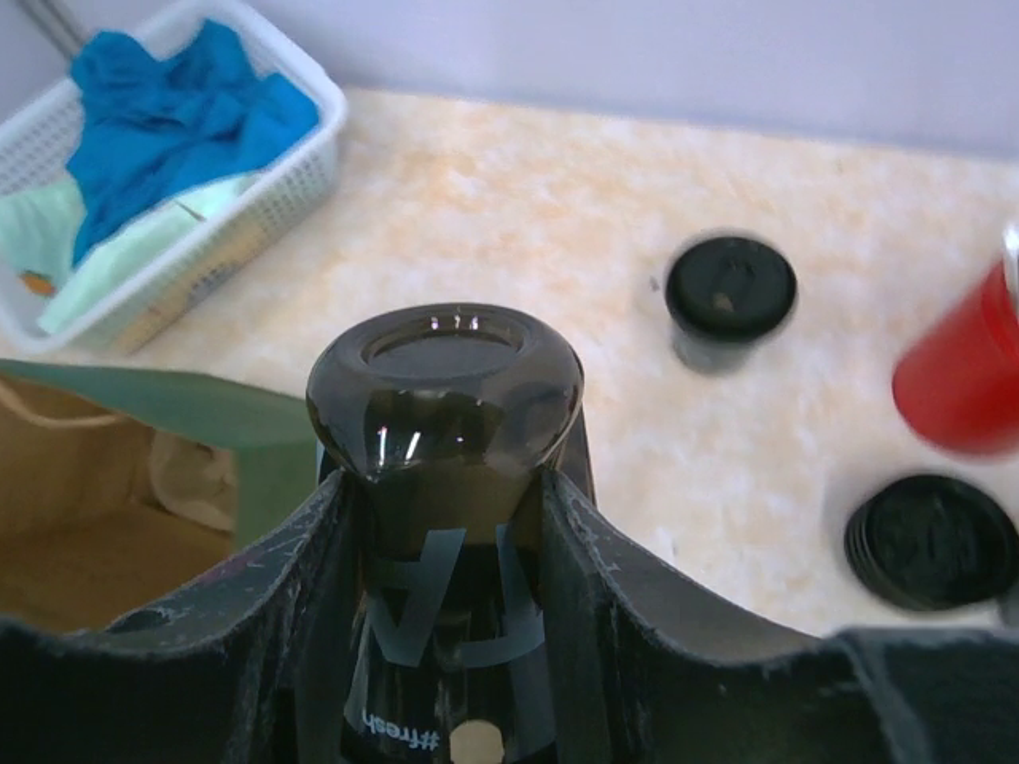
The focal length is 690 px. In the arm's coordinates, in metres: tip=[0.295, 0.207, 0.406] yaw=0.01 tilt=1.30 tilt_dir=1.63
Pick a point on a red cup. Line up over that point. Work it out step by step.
Red cup: pixel (984, 390)
Spot straight below the gripper: (453, 481)
Offset right in the image ~ 0.285 m
Offset up in the image ~ 0.136 m
Image right, in the arm's axes = (cos(yaw), sin(yaw)) = (cos(0.01), sin(0.01)) = (1.000, 0.010)
Image up, in the arm's axes = (-sin(yaw), cos(yaw)) = (-0.010, 1.000)
Move = offset right * image right + offset up * image up = 0.285 * (1.000, 0.010) + 0.136 * (-0.010, 1.000) = (0.284, 0.139) m
Goal = tip + move = (0.295, 0.207) + (0.284, 0.139) = (0.579, 0.346) m
Length of the move = sqrt(0.284**2 + 0.139**2) = 0.316 m
Lined up before moving (within 0.02 m)? 0.316 >= 0.02, so no
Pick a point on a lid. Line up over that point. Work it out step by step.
Lid: pixel (933, 540)
Spot straight below the gripper: (453, 481)
Offset right in the image ~ 0.254 m
Offset up in the image ~ 0.052 m, after correcting for the viewing angle (in raw pixels, the point is below the landing spot)
Image right, in the arm's axes = (cos(yaw), sin(yaw)) = (cos(0.01), sin(0.01)) = (1.000, 0.010)
Image up, in the arm's axes = (-sin(yaw), cos(yaw)) = (-0.010, 1.000)
Move = offset right * image right + offset up * image up = 0.254 * (1.000, 0.010) + 0.052 * (-0.010, 1.000) = (0.253, 0.055) m
Goal = tip + move = (0.295, 0.207) + (0.253, 0.055) = (0.548, 0.262) m
Length of the move = sqrt(0.253**2 + 0.055**2) = 0.259 m
Lined up before moving (within 0.02 m)? 0.259 >= 0.02, so no
